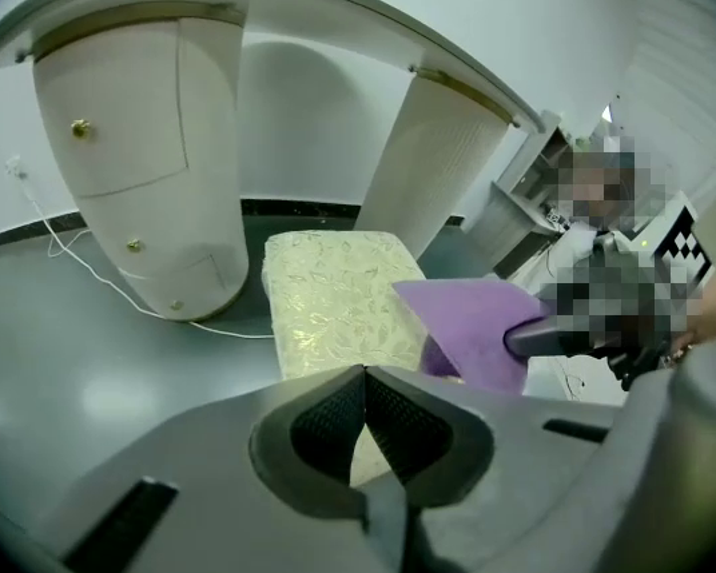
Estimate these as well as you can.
does the spot at 442,247 sit closer to the lens than the cloth seen at 470,326 does
True or false? False
How far away from the viewer does the spot at 430,420 sit? I need it in centimetres. 6.2 cm
Range to the spot at 271,230? I need it in centimetres. 85.2 cm
Measured from the camera, is the spot at 497,303 farther than the seat seen at 331,298? True or false? False
